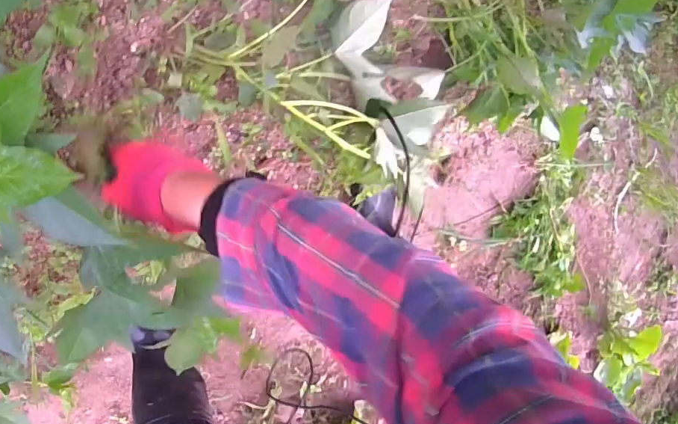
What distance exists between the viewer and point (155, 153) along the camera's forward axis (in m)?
0.386

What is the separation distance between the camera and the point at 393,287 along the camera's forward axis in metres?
0.247

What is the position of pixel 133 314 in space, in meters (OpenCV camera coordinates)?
(-0.203, 0.100, 0.415)

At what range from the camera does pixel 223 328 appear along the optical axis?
1.657 ft

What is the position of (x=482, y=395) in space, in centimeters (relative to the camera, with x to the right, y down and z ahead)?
(7.1, 8.2, 19.7)

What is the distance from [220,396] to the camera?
85.9 cm

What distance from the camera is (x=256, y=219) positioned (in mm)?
318

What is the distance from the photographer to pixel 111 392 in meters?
0.793

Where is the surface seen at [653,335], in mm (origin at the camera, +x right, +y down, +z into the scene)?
(821, 257, 934)

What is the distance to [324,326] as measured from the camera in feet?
0.907

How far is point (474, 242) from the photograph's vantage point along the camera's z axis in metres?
1.010

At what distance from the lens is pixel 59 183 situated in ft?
0.774
